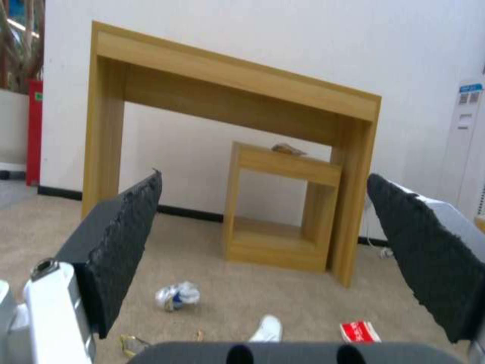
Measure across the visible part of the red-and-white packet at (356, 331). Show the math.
True span ≈ 12.1 cm
Opposite edges: (341, 331), (375, 331)
Span in the image = 375 - 341 = 34 px
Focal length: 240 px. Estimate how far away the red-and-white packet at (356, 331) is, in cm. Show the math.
Depth = focal length * true span / span in the image = 240 * 12.1 / 34 = 85.4 cm
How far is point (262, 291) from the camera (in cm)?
112.7
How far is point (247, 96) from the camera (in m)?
1.449
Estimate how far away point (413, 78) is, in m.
1.907
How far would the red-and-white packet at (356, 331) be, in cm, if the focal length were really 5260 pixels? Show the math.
Depth = focal length * true span / span in the image = 5260 * 12.1 / 34 = 1871.9 cm
